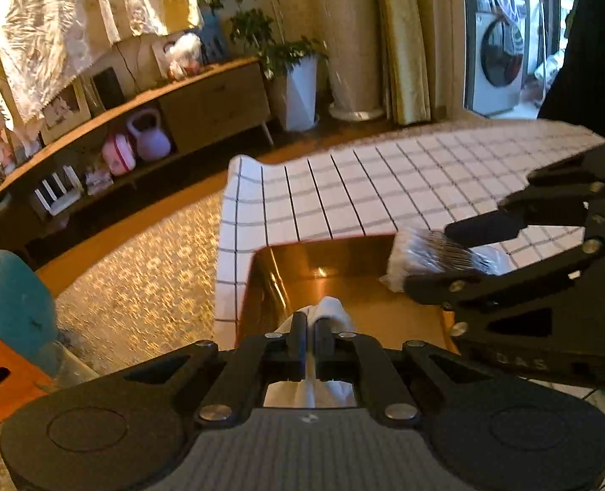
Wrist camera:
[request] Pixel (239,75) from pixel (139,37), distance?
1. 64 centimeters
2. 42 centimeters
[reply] 1
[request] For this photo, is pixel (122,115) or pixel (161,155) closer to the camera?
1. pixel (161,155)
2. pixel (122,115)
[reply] 2
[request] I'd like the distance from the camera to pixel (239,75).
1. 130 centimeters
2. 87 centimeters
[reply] 1
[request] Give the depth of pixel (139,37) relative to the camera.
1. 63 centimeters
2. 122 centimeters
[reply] 2
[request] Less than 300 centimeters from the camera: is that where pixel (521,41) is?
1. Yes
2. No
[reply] 1
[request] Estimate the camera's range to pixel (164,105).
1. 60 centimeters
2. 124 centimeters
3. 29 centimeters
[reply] 2
